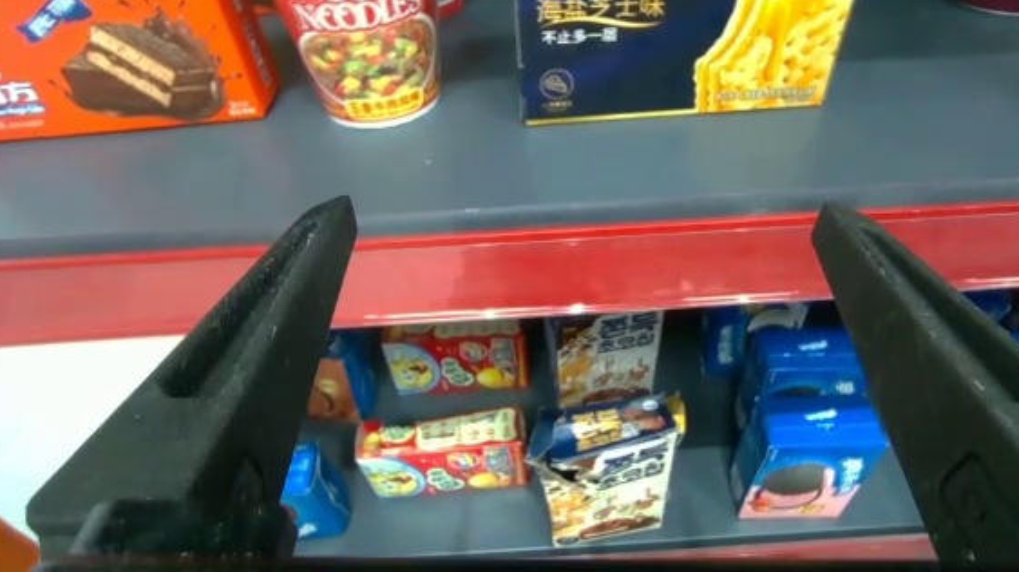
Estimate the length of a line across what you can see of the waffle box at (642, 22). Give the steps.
True size ≈ 16.2 cm
Endpoints: (516, 22), (846, 22)
Size in the image = 846 - 516 = 330 px
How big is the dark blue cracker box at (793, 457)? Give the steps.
True size ≈ 12.3 cm
Endpoints: (735, 457), (880, 457)
Size in the image = 880 - 735 = 145 px
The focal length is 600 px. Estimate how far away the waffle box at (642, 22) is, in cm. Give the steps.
Distance = focal length × true size / size in the image = 600 × 16.2 / 330 = 29.5 cm
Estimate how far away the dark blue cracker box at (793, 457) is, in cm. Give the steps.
Distance = focal length × true size / size in the image = 600 × 12.3 / 145 = 50.9 cm
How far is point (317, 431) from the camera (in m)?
0.652
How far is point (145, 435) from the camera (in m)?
0.070
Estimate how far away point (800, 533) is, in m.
0.572
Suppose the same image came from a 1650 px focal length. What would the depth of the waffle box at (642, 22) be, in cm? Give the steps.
Distance = focal length × true size / size in the image = 1650 × 16.2 / 330 = 81.0 cm
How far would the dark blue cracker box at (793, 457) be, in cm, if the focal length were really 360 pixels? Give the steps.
Distance = focal length × true size / size in the image = 360 × 12.3 / 145 = 30.5 cm
